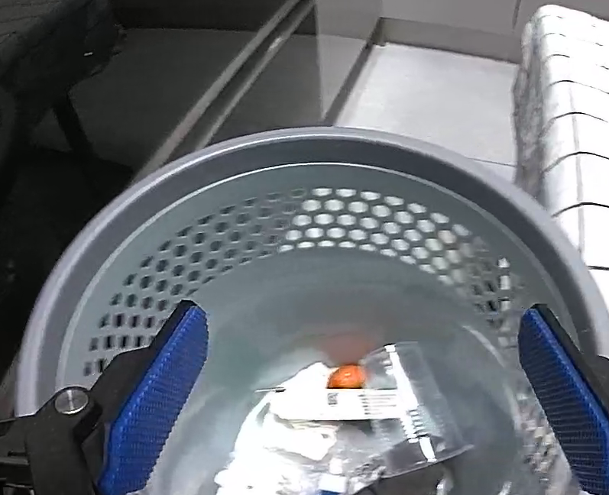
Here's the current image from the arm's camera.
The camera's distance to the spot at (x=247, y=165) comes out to 264 millimetres.
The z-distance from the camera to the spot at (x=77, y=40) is 253 millimetres.
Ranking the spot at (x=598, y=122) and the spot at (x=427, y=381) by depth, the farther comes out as the spot at (x=427, y=381).
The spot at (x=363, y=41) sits 1006 millimetres from the camera.
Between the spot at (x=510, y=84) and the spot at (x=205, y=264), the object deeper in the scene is the spot at (x=510, y=84).
